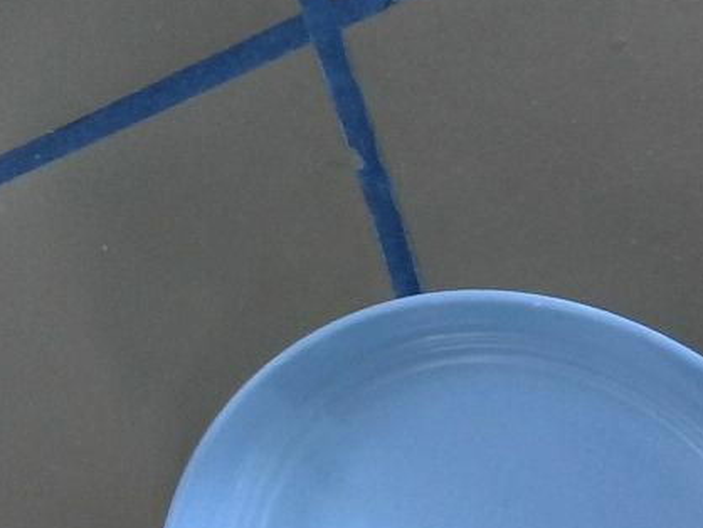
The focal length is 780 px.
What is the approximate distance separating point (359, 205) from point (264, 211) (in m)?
0.032

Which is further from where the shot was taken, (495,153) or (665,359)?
(495,153)

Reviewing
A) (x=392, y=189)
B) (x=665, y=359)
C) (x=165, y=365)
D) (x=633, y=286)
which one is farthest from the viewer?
(x=165, y=365)

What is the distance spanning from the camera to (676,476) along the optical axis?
20.0cm

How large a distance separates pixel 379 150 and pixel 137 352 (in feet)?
0.351

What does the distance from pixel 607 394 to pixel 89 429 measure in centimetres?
17.4

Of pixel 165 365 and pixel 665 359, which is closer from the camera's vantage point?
pixel 665 359

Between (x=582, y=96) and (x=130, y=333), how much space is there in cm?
16.4

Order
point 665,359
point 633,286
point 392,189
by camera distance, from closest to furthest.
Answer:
1. point 665,359
2. point 633,286
3. point 392,189

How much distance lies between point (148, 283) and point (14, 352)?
6.1 cm

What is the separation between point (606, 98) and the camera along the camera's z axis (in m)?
0.211

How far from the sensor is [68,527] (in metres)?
0.278

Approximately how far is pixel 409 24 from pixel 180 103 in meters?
0.080

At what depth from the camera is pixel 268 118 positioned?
9.79 inches

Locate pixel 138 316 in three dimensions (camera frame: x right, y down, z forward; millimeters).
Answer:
(-71, 18, 267)

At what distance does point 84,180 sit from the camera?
274mm

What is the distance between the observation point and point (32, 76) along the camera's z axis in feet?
0.922

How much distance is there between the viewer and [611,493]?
206 mm

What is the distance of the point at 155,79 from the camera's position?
0.263m

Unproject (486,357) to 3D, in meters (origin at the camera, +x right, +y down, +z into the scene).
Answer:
(0.038, 0.026, 0.215)

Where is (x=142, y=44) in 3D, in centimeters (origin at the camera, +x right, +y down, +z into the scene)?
(-6.8, -7.2, 26.5)

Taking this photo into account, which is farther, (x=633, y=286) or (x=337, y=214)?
(x=337, y=214)

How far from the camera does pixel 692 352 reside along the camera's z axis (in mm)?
182
